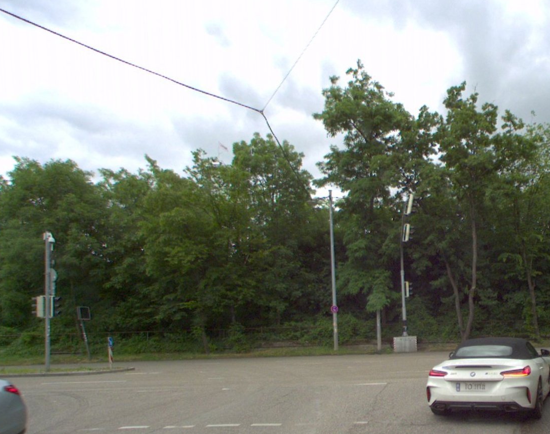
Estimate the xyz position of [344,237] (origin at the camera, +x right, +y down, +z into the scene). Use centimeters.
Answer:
(439, 116, 3174)

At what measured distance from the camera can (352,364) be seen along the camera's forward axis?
20.4 m

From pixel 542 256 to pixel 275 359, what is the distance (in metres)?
17.7

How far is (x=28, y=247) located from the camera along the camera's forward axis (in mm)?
33521

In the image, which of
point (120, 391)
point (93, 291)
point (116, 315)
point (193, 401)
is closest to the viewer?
point (193, 401)

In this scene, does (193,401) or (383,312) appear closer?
(193,401)

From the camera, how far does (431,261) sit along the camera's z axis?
33.9 m

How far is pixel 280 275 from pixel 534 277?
18287 mm

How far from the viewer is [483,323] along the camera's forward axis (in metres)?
29.1

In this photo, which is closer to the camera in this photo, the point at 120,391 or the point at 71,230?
the point at 120,391

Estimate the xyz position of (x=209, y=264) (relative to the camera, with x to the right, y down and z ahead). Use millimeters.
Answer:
(-3897, 3064, 33547)

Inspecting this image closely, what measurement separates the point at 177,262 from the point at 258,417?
71.7 feet

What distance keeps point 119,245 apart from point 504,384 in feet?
100

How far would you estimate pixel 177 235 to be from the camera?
30.5 meters

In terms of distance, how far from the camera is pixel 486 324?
29017 mm

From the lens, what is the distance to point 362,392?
1112 cm

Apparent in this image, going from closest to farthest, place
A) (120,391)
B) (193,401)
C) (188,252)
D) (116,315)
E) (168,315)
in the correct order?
(193,401), (120,391), (188,252), (168,315), (116,315)

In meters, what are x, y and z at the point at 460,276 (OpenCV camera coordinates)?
(11.51, 3.35, 29.30)

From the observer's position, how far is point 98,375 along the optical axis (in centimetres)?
2194

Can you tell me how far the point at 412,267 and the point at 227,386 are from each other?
24.8m

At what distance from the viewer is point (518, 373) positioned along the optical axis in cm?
636

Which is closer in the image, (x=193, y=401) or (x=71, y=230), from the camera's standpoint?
(x=193, y=401)

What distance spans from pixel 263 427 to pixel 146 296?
30547mm
